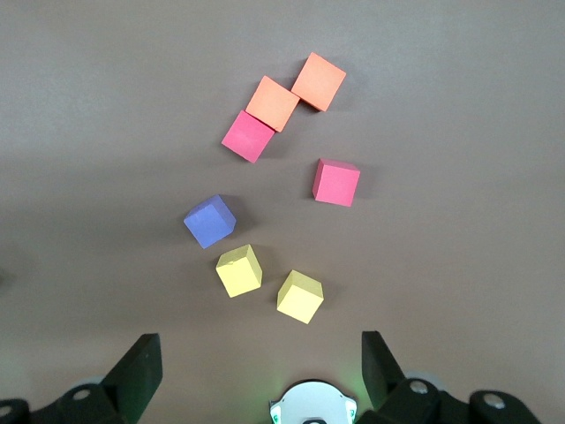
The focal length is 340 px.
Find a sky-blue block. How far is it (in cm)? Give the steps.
Location: (210, 221)
Edge pixels: (192, 234), (227, 209)
Apparent span = √((227 - 192)² + (234 - 209)²) = 43 px
Real span ≈ 7.3 cm
Distance = focal length × real span / apparent span = 340 × 7.3 / 43 = 57.7 cm
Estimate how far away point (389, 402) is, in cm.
9.9
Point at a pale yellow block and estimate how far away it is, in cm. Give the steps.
Location: (238, 268)
Edge pixels: (230, 251), (248, 291)
Apparent span = √((248 - 230)² + (291 - 251)²) = 44 px
Real span ≈ 7.9 cm
Distance = focal length × real span / apparent span = 340 × 7.9 / 44 = 61.0 cm
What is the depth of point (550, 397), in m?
0.740
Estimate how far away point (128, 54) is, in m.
0.540
